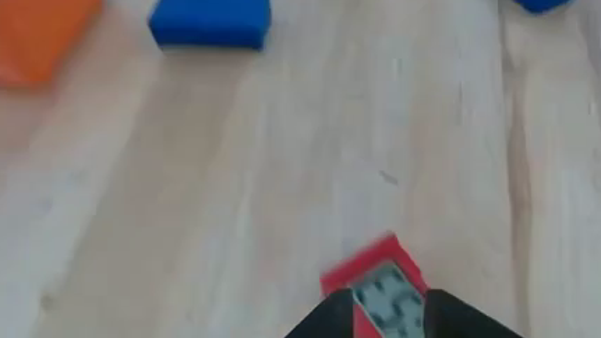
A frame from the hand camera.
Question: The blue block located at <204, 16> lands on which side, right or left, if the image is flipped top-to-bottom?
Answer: Left.

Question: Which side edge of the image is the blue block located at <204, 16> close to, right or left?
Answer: Left.

